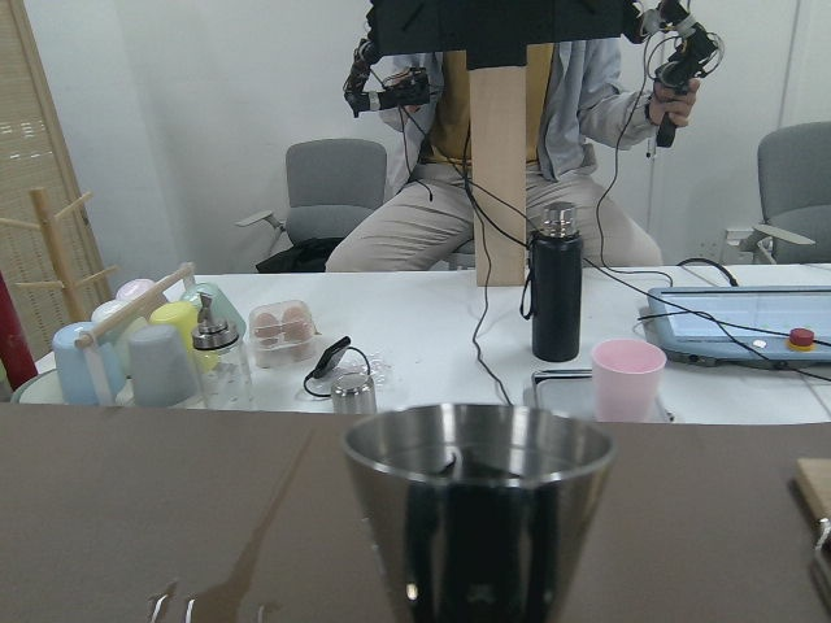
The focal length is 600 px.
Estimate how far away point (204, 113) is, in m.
2.399
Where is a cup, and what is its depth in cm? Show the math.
Pixel: (627, 366)
Endpoints: (592, 380), (660, 380)
Span in pixels = 660 - 592 = 68 px
True span ≈ 6.7 cm
Depth = focal length · true span / span in pixels = 600 · 6.7 / 68 = 59.1 cm
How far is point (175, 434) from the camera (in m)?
0.609
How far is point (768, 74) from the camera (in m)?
2.102
